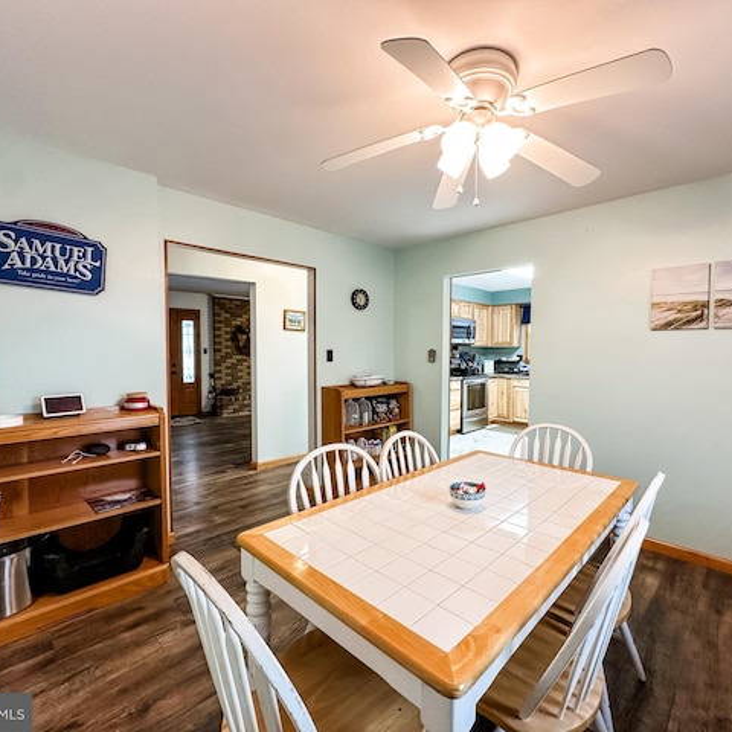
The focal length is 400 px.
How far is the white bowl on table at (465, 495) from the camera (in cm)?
146.9
